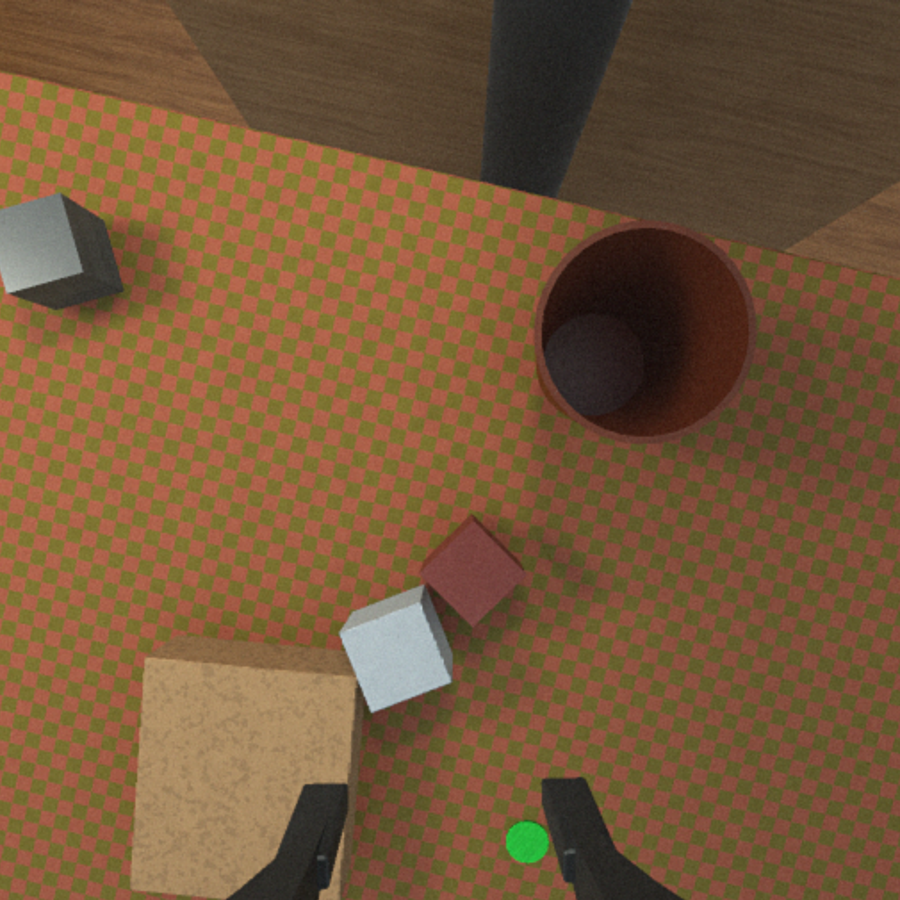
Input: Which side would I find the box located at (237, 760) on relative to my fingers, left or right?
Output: left
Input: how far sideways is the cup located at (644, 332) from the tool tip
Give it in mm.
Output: right: 107 millimeters
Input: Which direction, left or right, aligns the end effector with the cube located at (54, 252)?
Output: left
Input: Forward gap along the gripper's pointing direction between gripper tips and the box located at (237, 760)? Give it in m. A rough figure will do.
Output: 0.17 meters
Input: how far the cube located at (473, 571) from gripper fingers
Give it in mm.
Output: 175 millimeters
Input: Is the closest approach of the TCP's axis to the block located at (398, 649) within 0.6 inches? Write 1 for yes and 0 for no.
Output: 0
